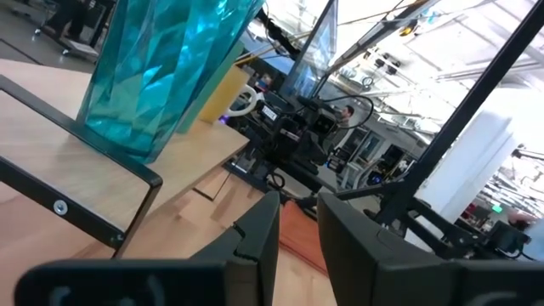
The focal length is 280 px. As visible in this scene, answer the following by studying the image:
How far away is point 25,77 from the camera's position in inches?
9.11

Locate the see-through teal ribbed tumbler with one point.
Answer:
[162, 68]

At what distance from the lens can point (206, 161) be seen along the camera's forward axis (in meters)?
0.296

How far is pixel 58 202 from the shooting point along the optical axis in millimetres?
145

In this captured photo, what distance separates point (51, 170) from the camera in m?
0.154

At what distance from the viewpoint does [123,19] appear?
165 millimetres

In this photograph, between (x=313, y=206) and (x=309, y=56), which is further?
(x=309, y=56)

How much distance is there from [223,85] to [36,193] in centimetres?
32.5

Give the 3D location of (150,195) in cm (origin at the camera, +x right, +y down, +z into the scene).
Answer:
(-6.3, 2.0, 14.1)

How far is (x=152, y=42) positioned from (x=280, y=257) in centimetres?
44.1

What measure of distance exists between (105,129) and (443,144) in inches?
30.59

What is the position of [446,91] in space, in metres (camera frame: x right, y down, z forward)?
(2.666, -0.996, 4.225)

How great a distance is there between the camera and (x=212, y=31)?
17.7cm

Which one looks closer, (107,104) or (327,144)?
(107,104)

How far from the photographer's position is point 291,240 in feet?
1.992

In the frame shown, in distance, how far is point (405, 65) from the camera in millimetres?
4328

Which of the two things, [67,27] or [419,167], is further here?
[67,27]

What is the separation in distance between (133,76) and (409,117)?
4.847 meters
